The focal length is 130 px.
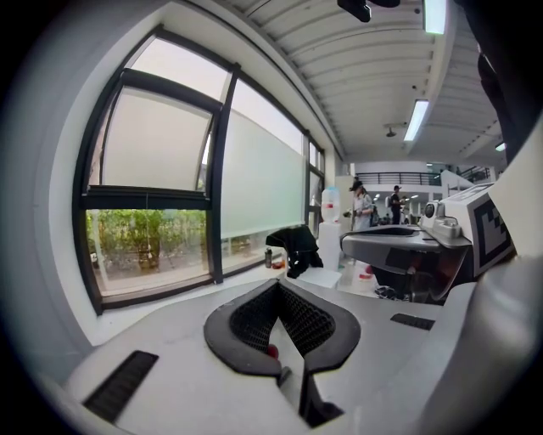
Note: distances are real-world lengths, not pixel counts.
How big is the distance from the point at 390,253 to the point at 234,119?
56.69 inches

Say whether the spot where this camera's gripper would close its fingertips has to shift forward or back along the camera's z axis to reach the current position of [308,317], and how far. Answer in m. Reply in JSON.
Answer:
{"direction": "back", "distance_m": 0.040}

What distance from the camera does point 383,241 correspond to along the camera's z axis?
10.2cm

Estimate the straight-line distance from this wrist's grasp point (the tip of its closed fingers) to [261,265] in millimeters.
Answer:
1371

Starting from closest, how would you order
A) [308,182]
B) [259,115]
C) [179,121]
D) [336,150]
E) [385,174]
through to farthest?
[179,121] → [259,115] → [308,182] → [336,150] → [385,174]

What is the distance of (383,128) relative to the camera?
1943 millimetres

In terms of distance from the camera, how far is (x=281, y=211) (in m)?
1.736

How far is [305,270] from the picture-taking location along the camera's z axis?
1178mm

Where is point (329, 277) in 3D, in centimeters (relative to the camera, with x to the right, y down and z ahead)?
(48.5, 54.5, 105.1)

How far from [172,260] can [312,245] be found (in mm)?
1224

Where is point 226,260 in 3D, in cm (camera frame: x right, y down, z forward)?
(-46.5, 41.0, 114.0)

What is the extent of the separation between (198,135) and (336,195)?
5.632ft

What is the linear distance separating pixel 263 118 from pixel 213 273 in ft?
5.757

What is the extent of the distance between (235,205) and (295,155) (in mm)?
1379

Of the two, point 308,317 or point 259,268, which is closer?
point 308,317

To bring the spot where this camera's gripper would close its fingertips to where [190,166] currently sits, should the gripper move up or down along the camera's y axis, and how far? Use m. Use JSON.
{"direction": "up", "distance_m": 0.441}

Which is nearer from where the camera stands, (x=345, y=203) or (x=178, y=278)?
(x=178, y=278)

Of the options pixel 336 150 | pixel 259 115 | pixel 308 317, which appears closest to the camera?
pixel 308 317

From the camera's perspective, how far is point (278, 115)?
156.6cm

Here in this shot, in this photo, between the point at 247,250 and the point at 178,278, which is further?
the point at 247,250

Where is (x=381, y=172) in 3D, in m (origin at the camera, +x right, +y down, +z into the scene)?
(4.353, -1.834, 4.282)

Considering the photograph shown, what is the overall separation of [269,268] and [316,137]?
261.1 cm

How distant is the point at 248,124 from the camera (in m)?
1.162

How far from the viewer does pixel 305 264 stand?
1.190 m

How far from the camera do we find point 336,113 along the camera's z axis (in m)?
1.886

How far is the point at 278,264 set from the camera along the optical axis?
54.00 inches

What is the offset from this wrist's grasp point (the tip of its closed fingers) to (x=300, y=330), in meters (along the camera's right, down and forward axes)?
(0.010, 0.028, -0.036)
